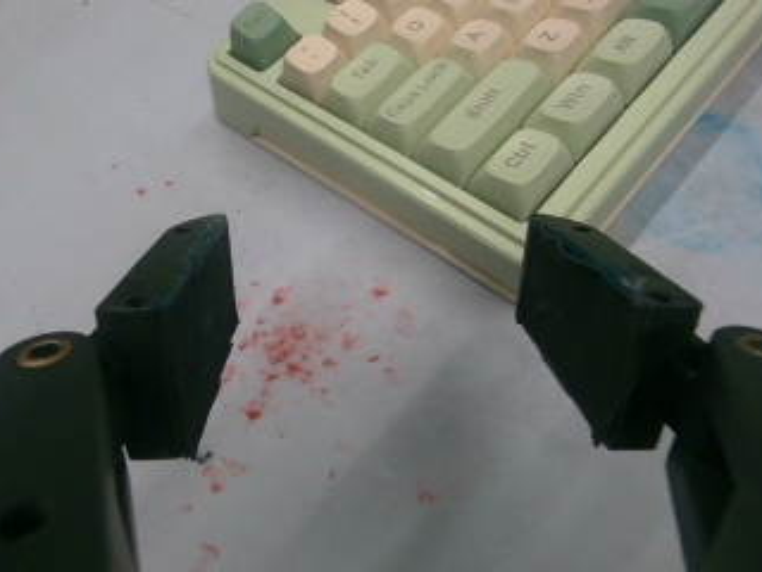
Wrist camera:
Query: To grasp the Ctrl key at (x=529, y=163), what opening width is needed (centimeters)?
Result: 2.2
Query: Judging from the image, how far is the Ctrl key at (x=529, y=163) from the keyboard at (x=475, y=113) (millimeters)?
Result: 22
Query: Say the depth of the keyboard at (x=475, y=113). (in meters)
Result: 0.139
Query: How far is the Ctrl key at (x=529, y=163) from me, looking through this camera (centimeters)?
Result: 12.9
